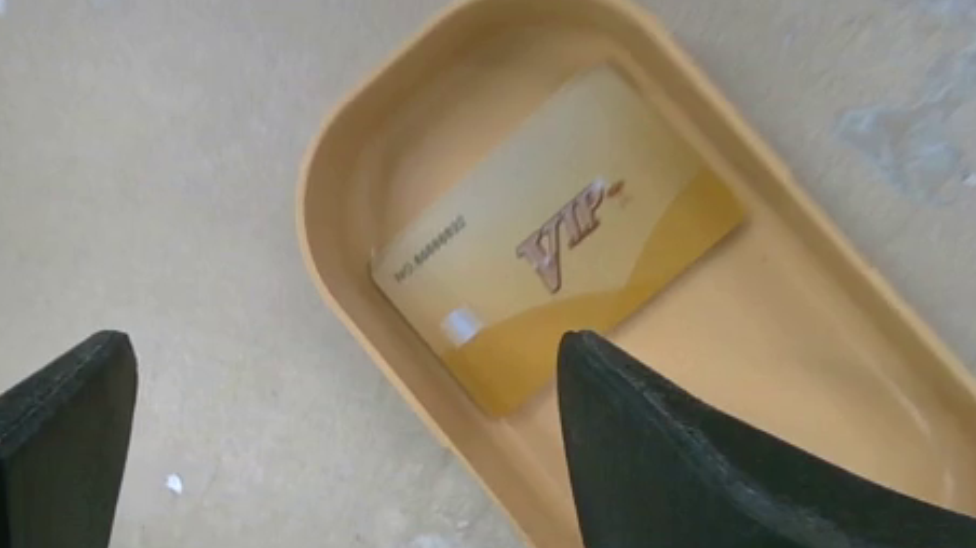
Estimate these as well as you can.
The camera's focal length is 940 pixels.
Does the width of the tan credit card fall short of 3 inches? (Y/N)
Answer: Y
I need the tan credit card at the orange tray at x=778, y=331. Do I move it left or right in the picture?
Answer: right
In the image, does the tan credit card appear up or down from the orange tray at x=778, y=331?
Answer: up
